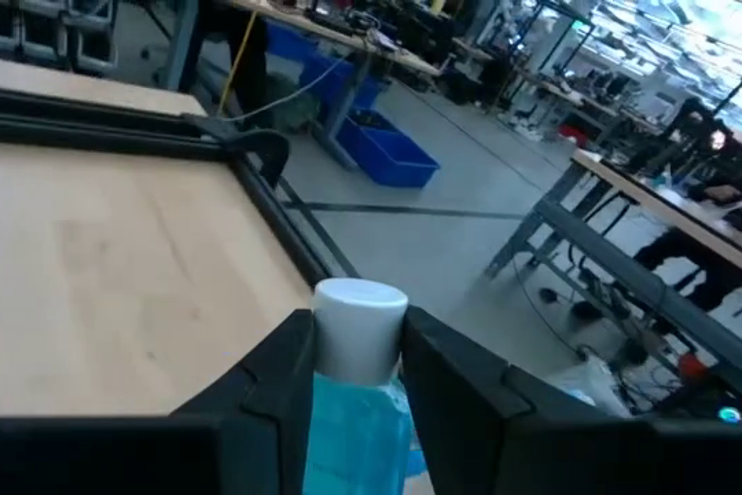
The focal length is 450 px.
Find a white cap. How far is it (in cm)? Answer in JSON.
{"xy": [360, 307], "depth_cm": 9.6}
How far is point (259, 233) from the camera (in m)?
0.467
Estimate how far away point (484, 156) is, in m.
4.549
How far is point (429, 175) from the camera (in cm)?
313.9
